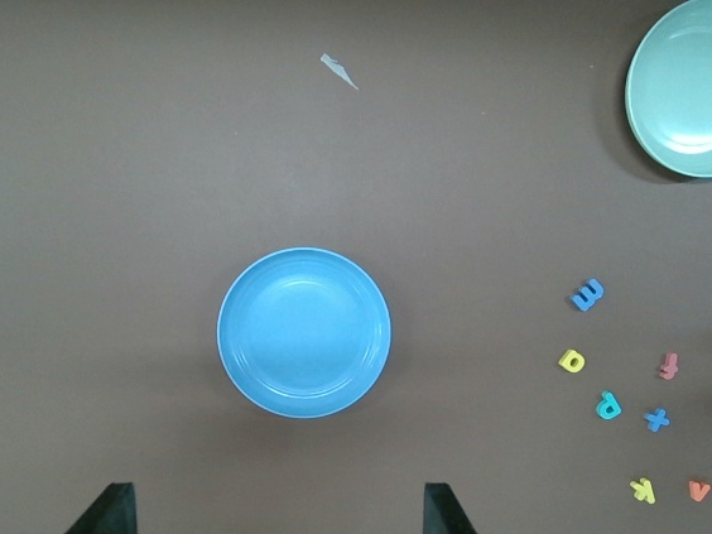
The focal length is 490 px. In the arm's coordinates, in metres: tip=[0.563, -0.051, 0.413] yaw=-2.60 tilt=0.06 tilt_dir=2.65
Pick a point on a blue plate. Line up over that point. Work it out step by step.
Blue plate: at (303, 318)
Where the gripper would land: (292, 313)
Offset right in the image ≈ 0.013 m
Offset up in the image ≈ -0.006 m
Image right, in the arm's axes = (cos(yaw), sin(yaw)) = (cos(-2.60), sin(-2.60)) = (-0.857, -0.516)
Image up, in the arm's axes = (-sin(yaw), cos(yaw)) = (0.516, -0.857)
Move = offset right · image right + offset up · image up = 0.013 · (-0.857, -0.516) + (-0.006) · (0.516, -0.857) = (-0.014, -0.002) m
New position = tip + move = (0.563, -0.051) + (-0.014, -0.002) = (0.549, -0.053) m
Distance to move = √((-0.014)² + (-0.002)²) = 0.014 m
Lined up before moving (within 0.02 m)? 0.014 < 0.02, so yes
